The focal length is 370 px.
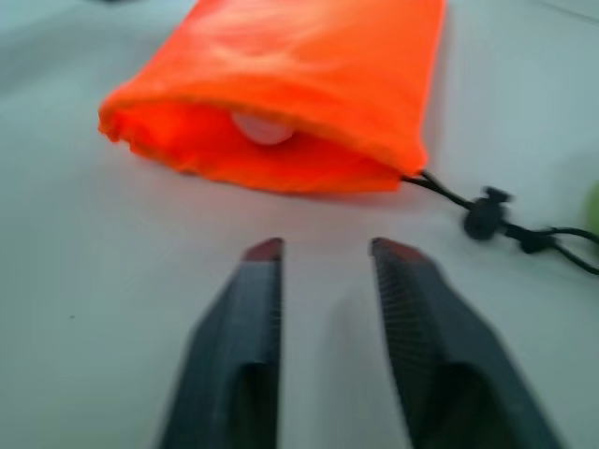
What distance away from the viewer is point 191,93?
13.6 cm

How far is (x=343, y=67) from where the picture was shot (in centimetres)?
15.3

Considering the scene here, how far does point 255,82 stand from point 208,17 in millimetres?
85

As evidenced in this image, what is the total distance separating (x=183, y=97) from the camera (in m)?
0.137

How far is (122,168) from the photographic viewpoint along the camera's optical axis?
6.38 inches

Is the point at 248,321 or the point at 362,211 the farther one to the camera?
the point at 362,211

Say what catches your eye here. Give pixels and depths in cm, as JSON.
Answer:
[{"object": "orange pouch", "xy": [309, 65], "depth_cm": 15.0}, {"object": "white tube", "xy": [263, 127], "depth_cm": 15.1}]

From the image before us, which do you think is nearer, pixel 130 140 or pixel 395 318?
pixel 395 318

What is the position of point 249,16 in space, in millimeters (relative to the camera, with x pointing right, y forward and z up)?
(-23, 190, 107)

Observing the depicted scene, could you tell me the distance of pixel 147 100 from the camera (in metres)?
0.140

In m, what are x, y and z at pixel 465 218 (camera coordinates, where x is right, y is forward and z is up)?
(0.062, 0.134, 0.002)

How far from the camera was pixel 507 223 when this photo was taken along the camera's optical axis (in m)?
0.130

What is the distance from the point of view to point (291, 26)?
6.99 inches

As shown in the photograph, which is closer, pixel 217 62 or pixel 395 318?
pixel 395 318

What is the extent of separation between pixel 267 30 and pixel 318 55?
0.037m

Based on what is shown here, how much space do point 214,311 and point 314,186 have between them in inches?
3.37

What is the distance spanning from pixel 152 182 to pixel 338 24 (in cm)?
11.6

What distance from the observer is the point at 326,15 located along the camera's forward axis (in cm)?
18.6
